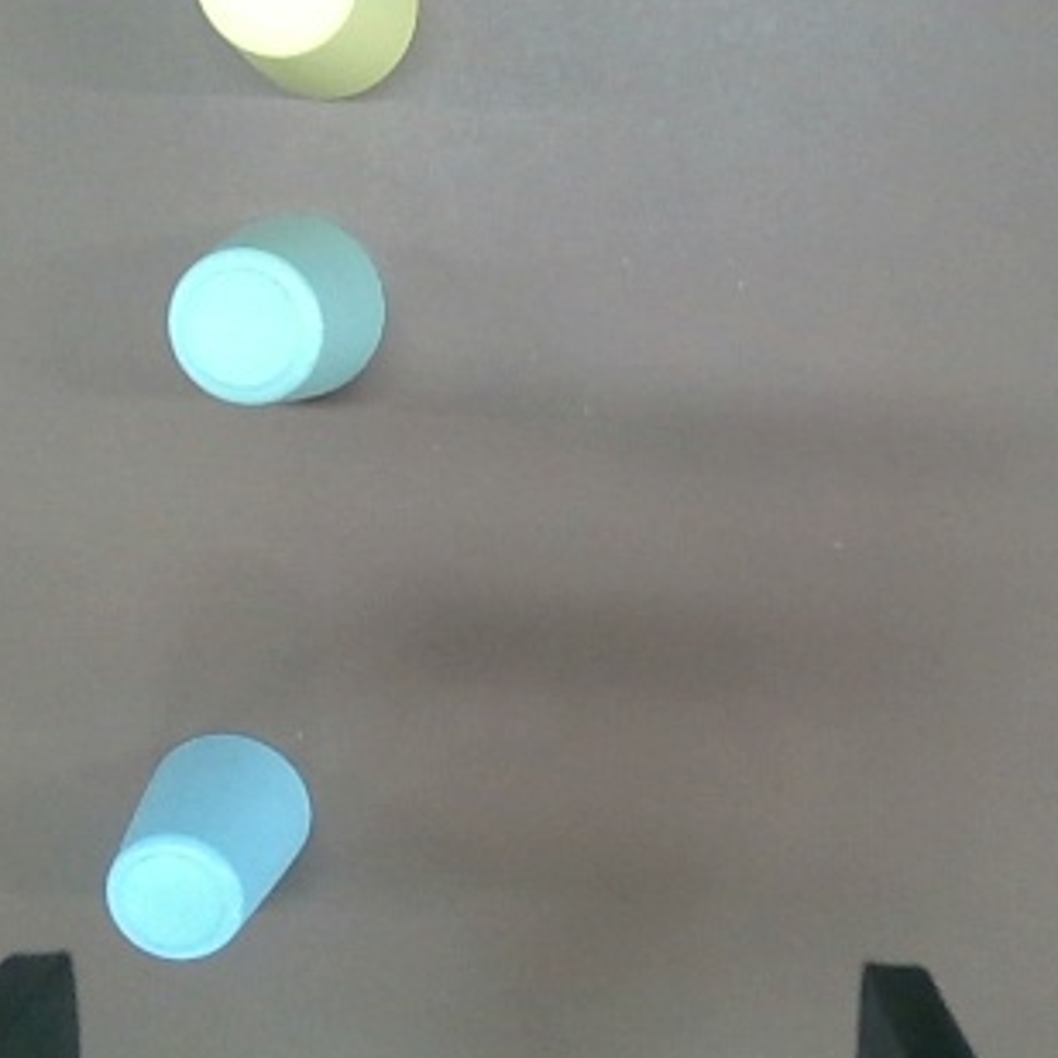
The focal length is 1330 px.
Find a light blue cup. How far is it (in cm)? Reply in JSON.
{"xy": [221, 822], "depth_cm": 54.1}
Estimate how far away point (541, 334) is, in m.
0.559
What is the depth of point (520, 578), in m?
0.585
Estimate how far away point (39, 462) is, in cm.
57.7
